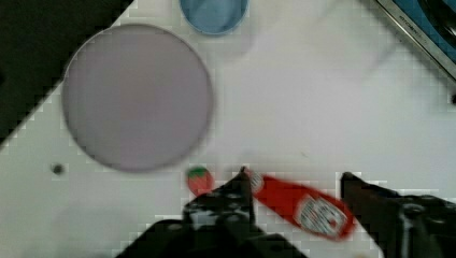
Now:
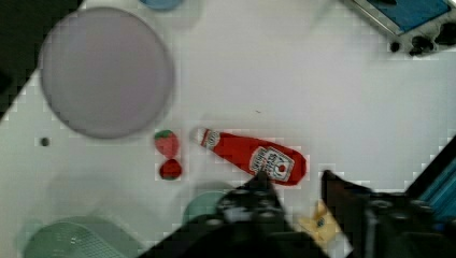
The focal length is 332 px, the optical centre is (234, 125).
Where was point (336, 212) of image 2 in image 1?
on the gripper
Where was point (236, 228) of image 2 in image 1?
on the gripper
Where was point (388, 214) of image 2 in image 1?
on the gripper
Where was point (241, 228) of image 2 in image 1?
on the gripper
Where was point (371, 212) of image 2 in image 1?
on the gripper
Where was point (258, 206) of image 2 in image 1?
on the gripper
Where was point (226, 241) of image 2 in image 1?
on the gripper
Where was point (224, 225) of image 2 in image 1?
on the gripper
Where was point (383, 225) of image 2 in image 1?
on the gripper
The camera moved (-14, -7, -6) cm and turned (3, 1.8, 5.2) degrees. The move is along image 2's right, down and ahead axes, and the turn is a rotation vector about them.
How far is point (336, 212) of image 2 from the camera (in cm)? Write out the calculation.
In image 1: it moves with the camera, so can't triangulate
Depth ≈ 14.0 cm
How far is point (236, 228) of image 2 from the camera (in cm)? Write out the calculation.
In image 1: it moves with the camera, so can't triangulate
Depth ≈ 11.1 cm
